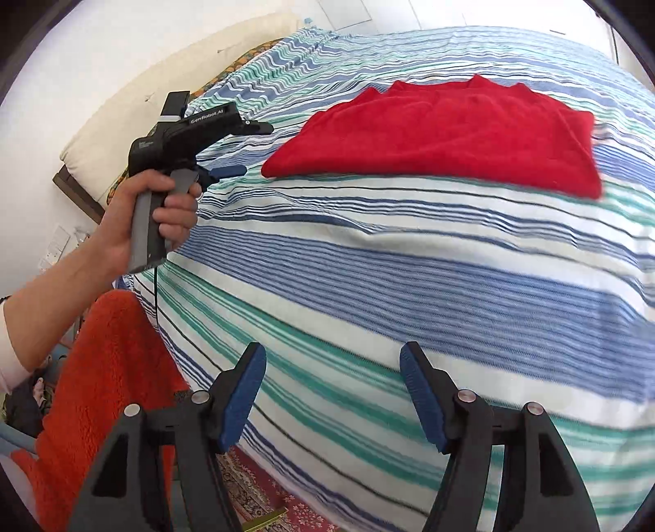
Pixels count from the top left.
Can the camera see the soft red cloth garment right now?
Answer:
yep
